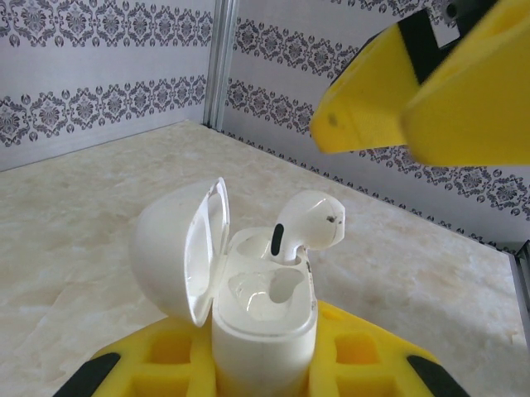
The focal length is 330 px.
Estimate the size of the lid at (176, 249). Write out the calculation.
Real size: about 2.9 cm
Edge pixels: (161, 310), (193, 184)
Apparent size = sqrt((193 - 161)^2 + (310 - 184)^2) = 130 px
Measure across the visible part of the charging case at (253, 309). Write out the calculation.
Real size: about 4.5 cm
Edge pixels: (165, 196), (305, 374)
Apparent size = sqrt((305 - 165)^2 + (374 - 196)^2) = 226 px
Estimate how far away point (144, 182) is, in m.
0.52
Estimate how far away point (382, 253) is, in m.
0.48
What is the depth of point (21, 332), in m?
0.28
